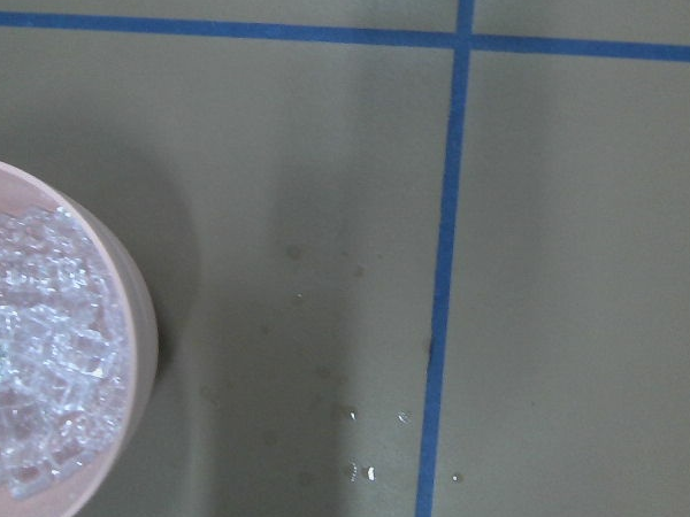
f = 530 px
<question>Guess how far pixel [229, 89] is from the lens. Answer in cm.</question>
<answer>34.7 cm</answer>
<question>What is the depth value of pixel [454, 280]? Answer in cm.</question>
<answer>33.5 cm</answer>
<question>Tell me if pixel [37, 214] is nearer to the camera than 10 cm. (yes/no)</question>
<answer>no</answer>
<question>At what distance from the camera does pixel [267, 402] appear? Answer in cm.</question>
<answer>34.3 cm</answer>
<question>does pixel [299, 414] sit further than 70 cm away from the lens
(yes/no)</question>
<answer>no</answer>
